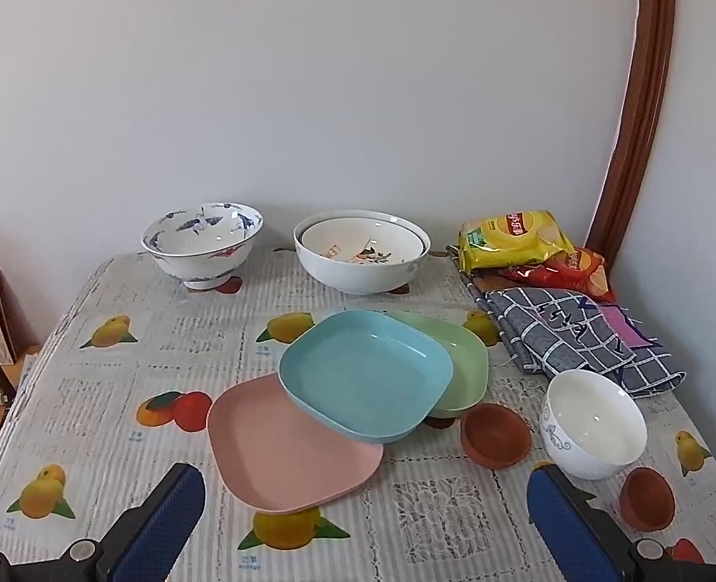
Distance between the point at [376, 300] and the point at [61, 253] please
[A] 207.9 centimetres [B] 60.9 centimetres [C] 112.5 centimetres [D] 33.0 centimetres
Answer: [B]
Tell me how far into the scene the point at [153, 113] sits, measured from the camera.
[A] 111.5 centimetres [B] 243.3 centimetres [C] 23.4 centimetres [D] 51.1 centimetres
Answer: [D]
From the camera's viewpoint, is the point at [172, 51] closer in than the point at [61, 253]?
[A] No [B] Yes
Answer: [B]
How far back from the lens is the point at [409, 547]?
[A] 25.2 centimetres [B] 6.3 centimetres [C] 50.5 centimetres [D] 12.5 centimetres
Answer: [A]
